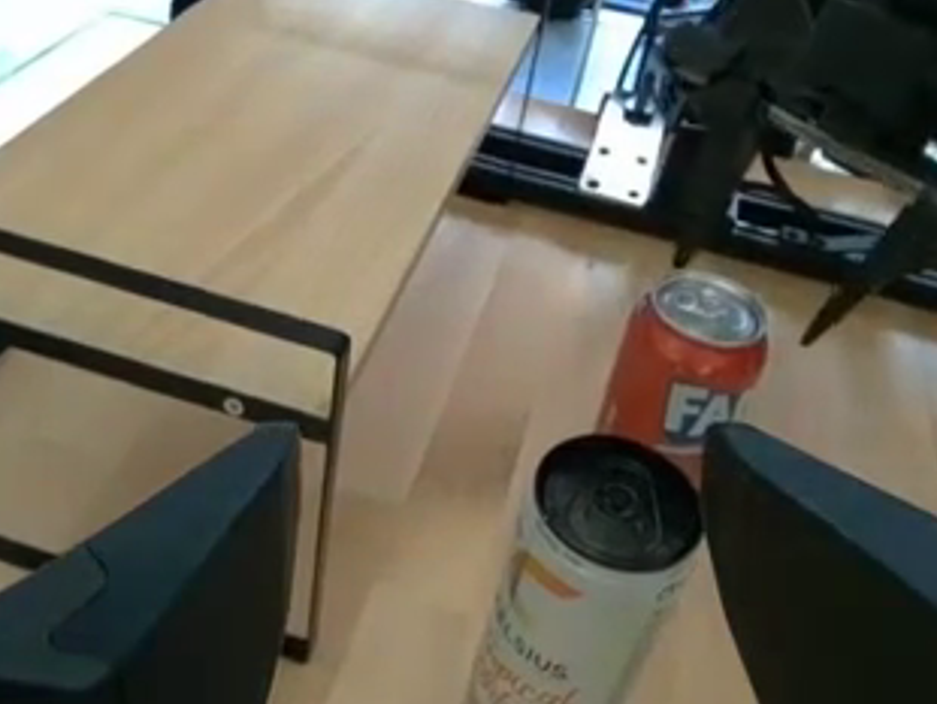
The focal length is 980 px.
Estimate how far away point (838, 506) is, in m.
0.082
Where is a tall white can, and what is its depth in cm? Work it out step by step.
Position in the image: (612, 518)
Opposite edges: (497, 595), (644, 650)
Size in pixels = sqrt((644 - 497)**2 + (650 - 595)**2) = 157 px
Actual size ~ 5.0 cm
Depth = focal length * actual size / size in pixels = 980 * 5.0 / 157 = 31.2 cm
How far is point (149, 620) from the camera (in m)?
0.063
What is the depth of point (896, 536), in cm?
7.5
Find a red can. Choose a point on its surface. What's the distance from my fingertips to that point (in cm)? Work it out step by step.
Where the fingertips would meet: at (498, 462), depth ~ 11.0 cm
Red can: at (690, 361), depth ~ 43.6 cm
Ahead = object depth - fingertip depth = 43.6 - 11.0 = 32.6 cm
Right of the fingertips ~ 11.6 cm
Down from the fingertips ~ 1.2 cm
Total distance = sqrt(ahead**2 + right**2 + down**2) = sqrt(32.6**2 + 11.6**2 + 1.2**2) = 34.6 cm
